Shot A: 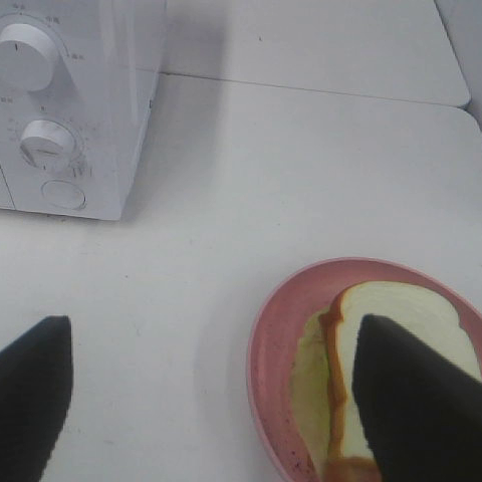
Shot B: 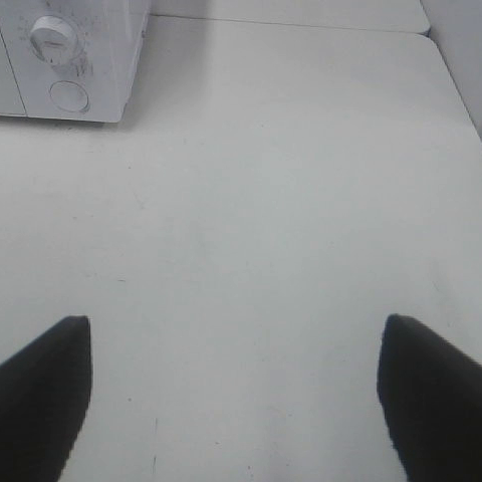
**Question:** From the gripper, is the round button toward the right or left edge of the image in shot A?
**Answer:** Left.

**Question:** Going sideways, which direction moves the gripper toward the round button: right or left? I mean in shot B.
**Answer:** Left.

